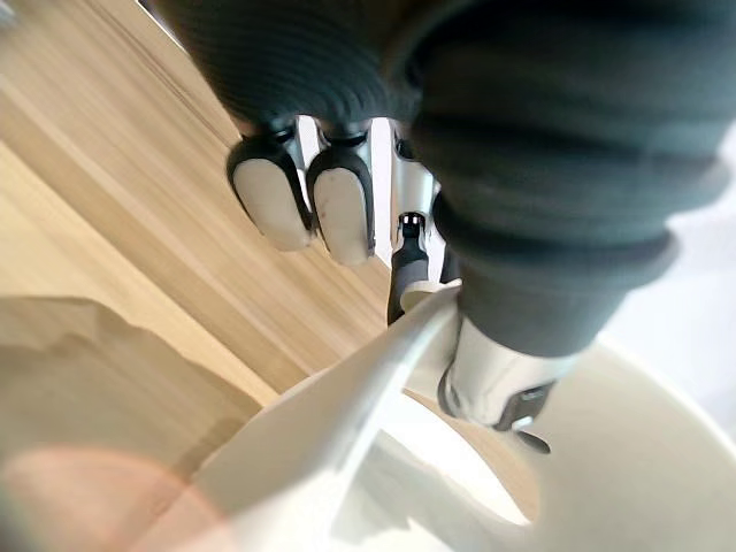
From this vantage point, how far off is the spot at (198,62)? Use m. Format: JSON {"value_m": 0.064}
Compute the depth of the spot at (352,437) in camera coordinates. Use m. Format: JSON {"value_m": 0.066}
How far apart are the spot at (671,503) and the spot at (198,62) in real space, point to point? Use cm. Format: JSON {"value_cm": 18.3}
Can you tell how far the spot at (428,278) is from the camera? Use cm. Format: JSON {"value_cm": 12.2}
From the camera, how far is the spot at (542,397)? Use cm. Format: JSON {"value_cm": 7.8}
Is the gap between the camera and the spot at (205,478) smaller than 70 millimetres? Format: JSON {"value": false}
